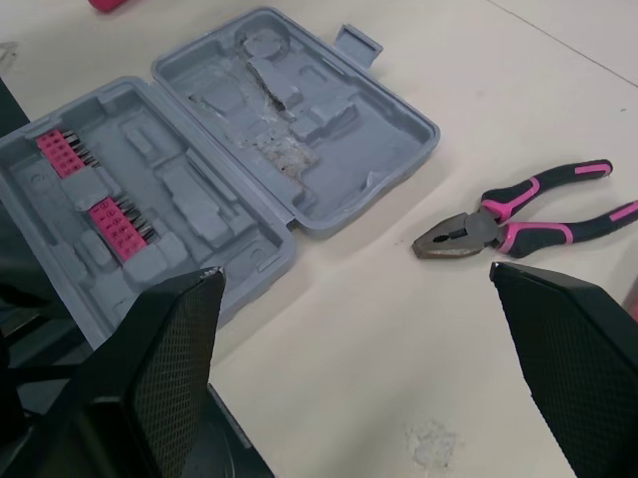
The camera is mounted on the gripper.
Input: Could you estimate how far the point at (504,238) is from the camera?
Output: 0.236 m
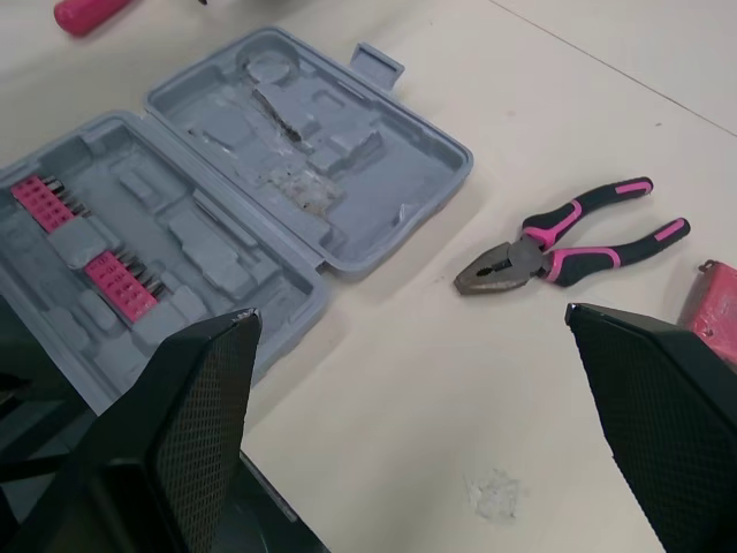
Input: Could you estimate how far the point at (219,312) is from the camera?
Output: 0.234 m
